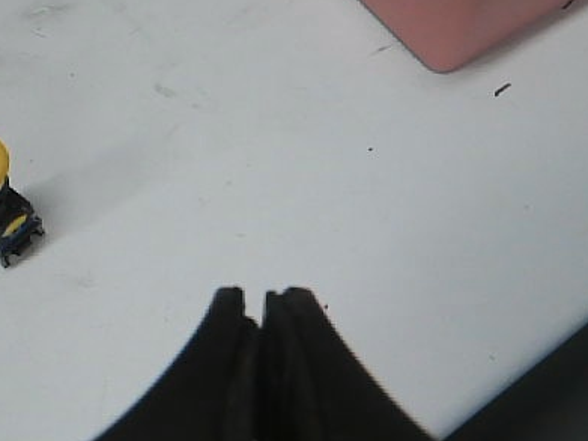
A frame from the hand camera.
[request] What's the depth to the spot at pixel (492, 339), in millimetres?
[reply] Around 398 millimetres.
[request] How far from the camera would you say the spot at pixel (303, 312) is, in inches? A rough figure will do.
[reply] Around 4 inches.
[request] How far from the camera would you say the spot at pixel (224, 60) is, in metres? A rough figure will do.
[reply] Around 0.47 metres.
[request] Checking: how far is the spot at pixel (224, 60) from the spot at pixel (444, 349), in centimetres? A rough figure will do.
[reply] Around 23 centimetres.
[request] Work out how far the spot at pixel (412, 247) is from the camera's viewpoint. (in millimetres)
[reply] Around 420 millimetres.
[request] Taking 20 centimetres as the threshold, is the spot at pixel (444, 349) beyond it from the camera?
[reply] Yes.
